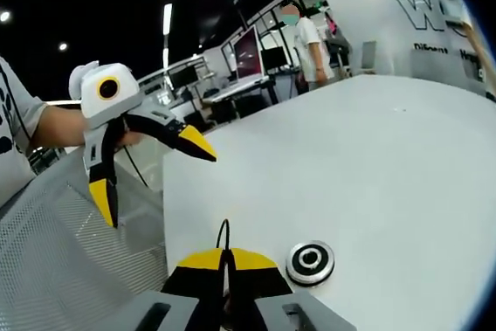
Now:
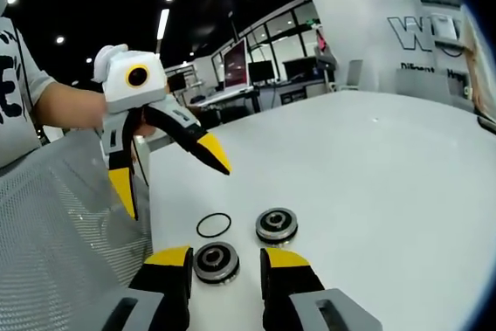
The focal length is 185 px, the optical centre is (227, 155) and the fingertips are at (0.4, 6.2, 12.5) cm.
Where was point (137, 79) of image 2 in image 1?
[109, 91]
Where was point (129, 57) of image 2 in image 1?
[98, 72]
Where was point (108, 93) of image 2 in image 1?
[85, 110]
